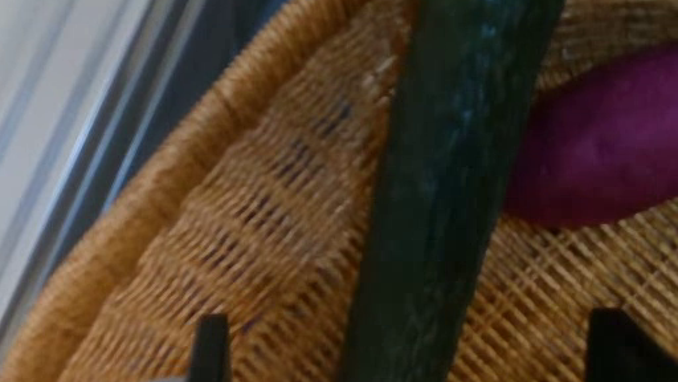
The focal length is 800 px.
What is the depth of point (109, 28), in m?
0.39
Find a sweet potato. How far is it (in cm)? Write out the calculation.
Location: (596, 161)
Opposite edges: (591, 70), (591, 224)
Apparent size = 224 - 70 = 154 px
Physical size: about 4.7 cm
Distance = focal length * physical size / apparent size = 800 * 4.7 / 154 = 24.4 cm
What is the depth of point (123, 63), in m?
0.39
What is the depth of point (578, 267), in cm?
27.4
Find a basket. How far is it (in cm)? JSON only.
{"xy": [241, 223], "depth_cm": 28.8}
